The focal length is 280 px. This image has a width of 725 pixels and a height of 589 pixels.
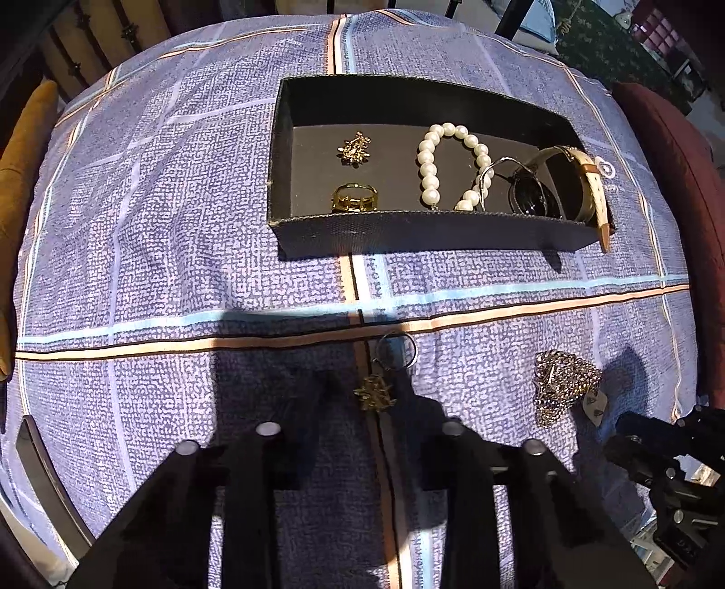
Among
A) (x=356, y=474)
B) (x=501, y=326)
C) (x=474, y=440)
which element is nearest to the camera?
(x=474, y=440)

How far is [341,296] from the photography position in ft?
0.443

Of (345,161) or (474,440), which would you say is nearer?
(474,440)

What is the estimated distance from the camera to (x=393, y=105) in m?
0.139

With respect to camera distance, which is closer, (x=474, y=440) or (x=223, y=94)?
(x=474, y=440)

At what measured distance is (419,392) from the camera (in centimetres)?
12.6

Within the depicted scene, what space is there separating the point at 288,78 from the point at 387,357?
157mm

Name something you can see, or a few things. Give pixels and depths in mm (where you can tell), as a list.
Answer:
- gold ring (355,198)
- white-strapped watch (589,181)
- gold brooch (355,147): 145 mm
- black box (408,229): 115 mm
- pearl bracelet (434,163)
- key ring (378,385)

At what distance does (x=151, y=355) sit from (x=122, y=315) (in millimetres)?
34

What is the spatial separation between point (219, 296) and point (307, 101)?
12.1 cm

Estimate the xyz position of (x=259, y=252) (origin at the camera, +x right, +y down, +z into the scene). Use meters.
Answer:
(-0.052, -0.027, 0.135)

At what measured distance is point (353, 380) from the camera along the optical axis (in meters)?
0.125

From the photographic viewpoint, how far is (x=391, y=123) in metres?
0.156

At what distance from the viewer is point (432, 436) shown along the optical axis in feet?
0.265

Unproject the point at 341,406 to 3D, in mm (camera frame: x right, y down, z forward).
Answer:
(-9, 46, 121)

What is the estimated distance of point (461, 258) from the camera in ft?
0.478

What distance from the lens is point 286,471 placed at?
6.8 centimetres

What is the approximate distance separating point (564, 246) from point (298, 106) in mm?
189
